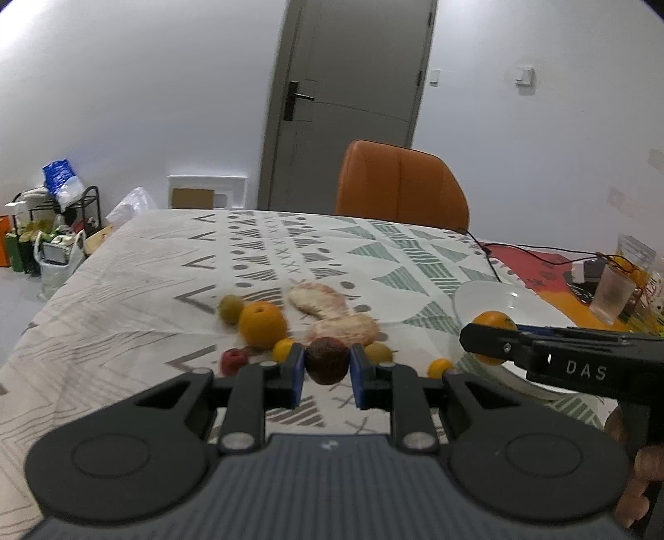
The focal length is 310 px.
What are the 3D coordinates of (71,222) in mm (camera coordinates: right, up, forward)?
(-1473, 310, 1281)

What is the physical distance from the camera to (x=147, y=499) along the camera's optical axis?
36 mm

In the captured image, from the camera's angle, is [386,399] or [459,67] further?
[459,67]

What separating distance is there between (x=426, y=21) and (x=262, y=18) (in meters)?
0.995

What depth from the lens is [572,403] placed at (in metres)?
0.229

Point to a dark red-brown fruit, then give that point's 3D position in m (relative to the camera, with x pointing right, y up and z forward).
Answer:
[327,360], at (-0.001, -0.038, 0.137)

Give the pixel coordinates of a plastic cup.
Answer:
(613,293)

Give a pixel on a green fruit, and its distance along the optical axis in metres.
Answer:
[230, 308], 0.268 metres

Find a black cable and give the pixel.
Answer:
(485, 251)

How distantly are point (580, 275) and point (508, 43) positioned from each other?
1077mm

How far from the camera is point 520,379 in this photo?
216 mm

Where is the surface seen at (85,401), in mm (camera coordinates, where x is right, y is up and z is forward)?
(-176, -90, 157)

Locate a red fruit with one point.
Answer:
(233, 360)

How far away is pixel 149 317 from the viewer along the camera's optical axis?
9.90 inches

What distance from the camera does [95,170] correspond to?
4.338 ft

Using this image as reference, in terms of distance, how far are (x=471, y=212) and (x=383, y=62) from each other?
101.8 centimetres

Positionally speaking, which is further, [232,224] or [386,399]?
[232,224]

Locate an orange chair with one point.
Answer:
(401, 185)

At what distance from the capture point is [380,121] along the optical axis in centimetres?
164.0

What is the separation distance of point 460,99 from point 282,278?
147.5 cm

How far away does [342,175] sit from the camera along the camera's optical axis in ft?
2.521

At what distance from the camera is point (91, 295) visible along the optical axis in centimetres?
25.4

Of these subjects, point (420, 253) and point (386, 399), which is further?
point (420, 253)
